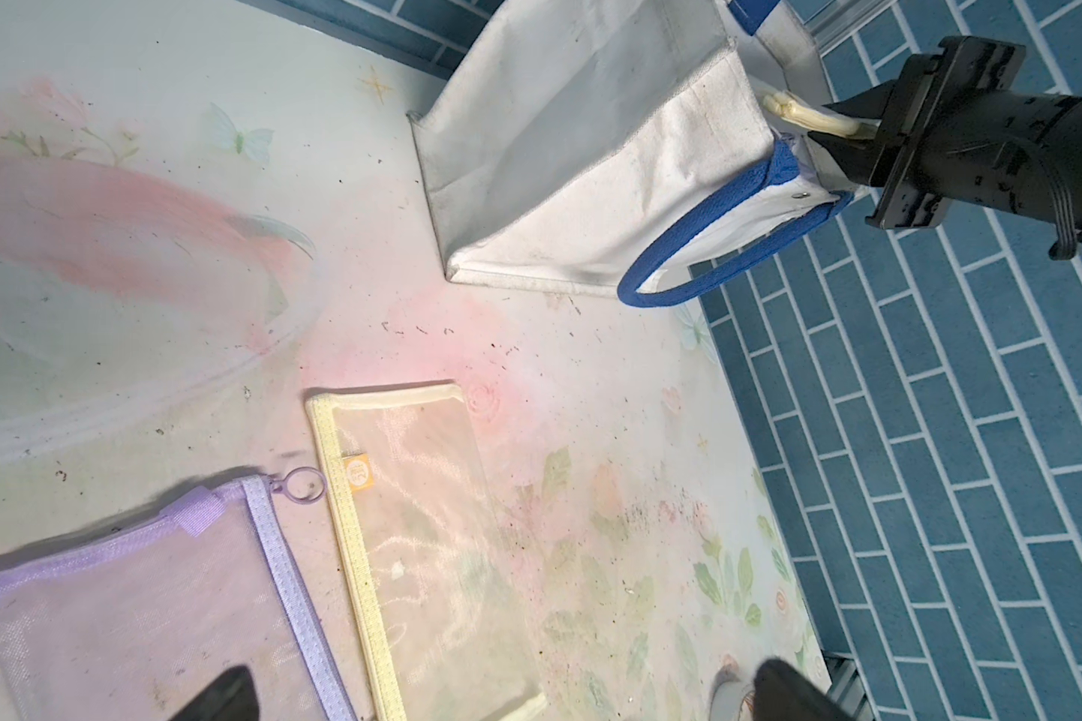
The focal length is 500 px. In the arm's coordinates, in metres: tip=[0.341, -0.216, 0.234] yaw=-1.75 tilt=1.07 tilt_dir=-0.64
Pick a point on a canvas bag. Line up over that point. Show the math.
Canvas bag: at (608, 161)
Spot straight below the gripper: (220, 647)
Error right in the image ~ 0.138 m
Error up in the image ~ 0.267 m
Image right, in the arm's axes = (cos(yaw), sin(yaw)) = (cos(-1.75), sin(-1.75)) = (-0.178, -0.984)
Image up, in the arm's axes = (-sin(yaw), cos(yaw)) = (0.984, -0.178)
Move = error right * image right + error up * image up = 0.138 * (-0.178, -0.984) + 0.267 * (0.984, -0.178) = (0.238, -0.183) m
Goal = tip + move = (0.341, -0.216) + (0.238, -0.183) = (0.579, -0.399) m
Length of the move = sqrt(0.238**2 + (-0.183)**2) = 0.300 m
Lined up before the move (within 0.02 m)? 0.300 >= 0.02, so no
